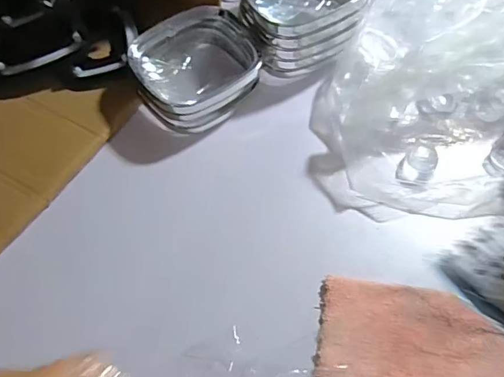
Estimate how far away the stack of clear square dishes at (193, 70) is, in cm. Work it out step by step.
Opposite edges: (140, 98), (253, 42)
Physical size ≈ 12.7 cm
Size in pixels = √((253 - 140)² + (98 - 42)²) = 126 px
Focal length ≈ 450 px
Distance from the camera = focal length · physical size / size in pixels = 450 · 12.7 / 126 = 45.4 cm
